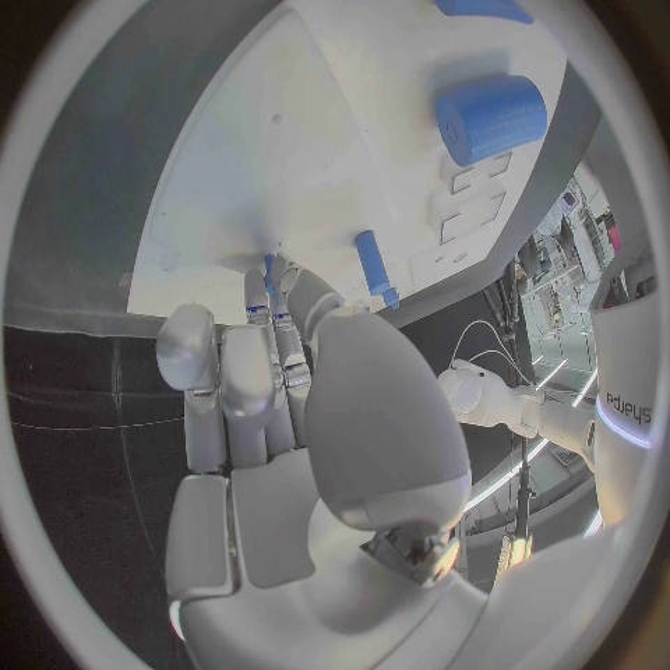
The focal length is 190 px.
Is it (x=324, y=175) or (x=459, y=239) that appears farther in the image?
(x=459, y=239)

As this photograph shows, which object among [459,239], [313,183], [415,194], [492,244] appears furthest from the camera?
[492,244]

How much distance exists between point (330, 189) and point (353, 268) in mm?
104

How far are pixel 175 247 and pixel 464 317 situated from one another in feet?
2.751

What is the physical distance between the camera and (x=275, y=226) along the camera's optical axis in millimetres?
118

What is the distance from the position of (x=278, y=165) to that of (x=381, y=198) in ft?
0.251

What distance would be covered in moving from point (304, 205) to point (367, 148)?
0.048m

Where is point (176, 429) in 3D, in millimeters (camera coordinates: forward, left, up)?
(537, 565, -284)

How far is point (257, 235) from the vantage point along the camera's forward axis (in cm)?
11.9

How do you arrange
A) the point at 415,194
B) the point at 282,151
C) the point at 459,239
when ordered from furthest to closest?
1. the point at 459,239
2. the point at 415,194
3. the point at 282,151

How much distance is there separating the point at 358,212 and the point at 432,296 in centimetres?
39.4

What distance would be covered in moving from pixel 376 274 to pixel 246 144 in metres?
0.103

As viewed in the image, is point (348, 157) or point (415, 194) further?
point (415, 194)

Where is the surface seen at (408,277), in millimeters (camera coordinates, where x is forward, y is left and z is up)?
(257, -117, 67)

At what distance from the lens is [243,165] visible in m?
0.074

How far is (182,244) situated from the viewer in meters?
0.097

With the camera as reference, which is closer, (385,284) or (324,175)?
(324,175)

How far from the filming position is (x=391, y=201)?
125mm

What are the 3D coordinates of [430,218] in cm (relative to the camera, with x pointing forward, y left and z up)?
(15.1, -9.7, 8.8)

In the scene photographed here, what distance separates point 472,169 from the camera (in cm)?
9.0

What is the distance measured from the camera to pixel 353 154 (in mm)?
86

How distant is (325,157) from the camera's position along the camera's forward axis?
8.4cm

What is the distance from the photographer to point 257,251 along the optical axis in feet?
0.439
